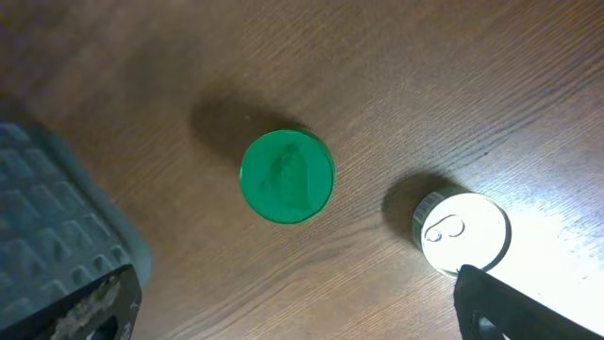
Is the statement 'the tin can near (x=461, y=231) is to the left of the gripper, as the camera sees it' true or false?
false

To get the tin can near (x=461, y=231) farther from the gripper, should someone slide it right or left in the camera image?
right

